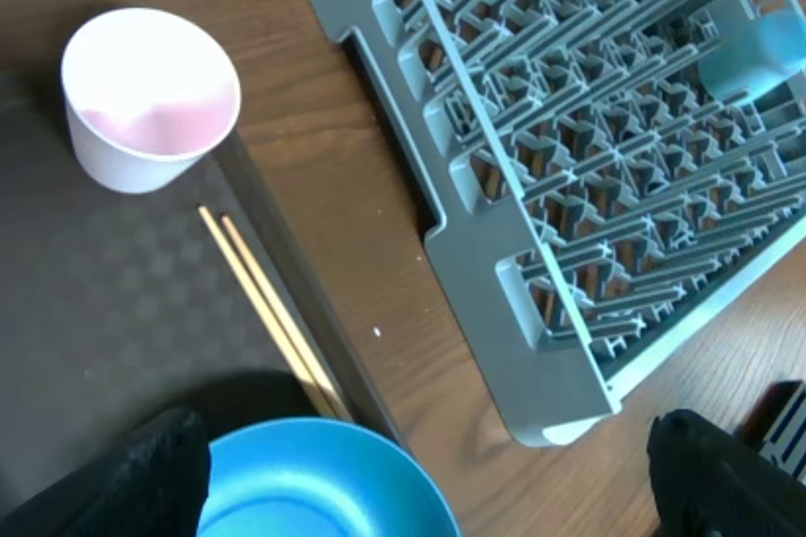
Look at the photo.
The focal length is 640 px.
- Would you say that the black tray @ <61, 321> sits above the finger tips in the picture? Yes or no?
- yes
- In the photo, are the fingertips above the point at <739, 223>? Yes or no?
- no
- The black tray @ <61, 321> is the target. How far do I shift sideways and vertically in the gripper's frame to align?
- left by 18.8 centimetres; down by 11.6 centimetres
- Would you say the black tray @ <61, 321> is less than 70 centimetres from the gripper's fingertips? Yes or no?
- yes
